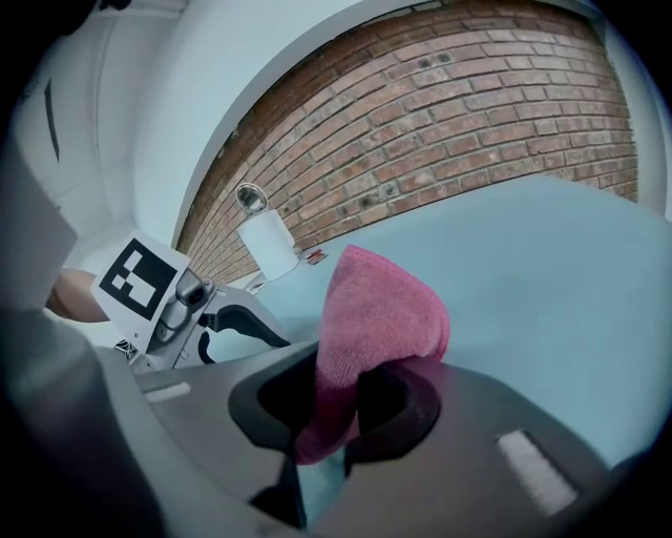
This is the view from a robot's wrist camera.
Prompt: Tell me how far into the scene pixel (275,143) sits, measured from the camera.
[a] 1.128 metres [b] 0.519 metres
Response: b

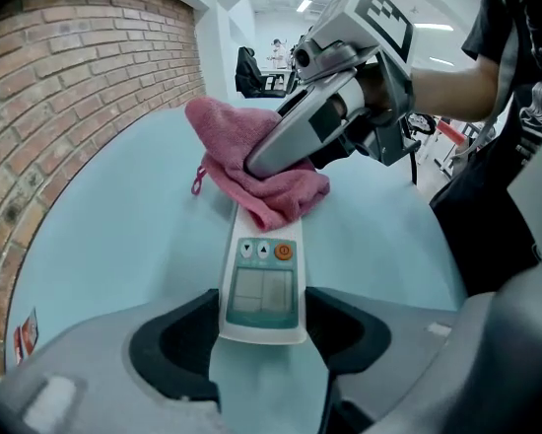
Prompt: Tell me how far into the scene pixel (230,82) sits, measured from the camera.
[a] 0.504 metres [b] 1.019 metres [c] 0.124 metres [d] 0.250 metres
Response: b

